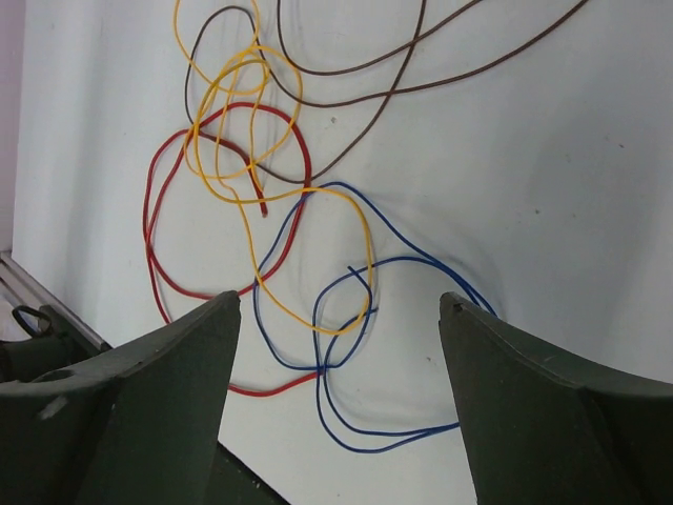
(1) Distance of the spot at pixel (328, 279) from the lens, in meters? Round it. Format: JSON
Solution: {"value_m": 0.25}
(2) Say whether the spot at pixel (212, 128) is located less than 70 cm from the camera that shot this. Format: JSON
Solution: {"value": true}
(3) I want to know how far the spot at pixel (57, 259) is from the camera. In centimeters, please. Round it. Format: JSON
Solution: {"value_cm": 51}
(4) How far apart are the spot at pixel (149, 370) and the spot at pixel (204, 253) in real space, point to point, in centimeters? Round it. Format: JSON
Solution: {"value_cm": 25}
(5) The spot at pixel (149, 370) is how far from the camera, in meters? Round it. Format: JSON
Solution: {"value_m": 0.08}
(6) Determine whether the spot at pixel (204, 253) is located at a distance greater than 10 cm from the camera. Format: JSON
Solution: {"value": true}
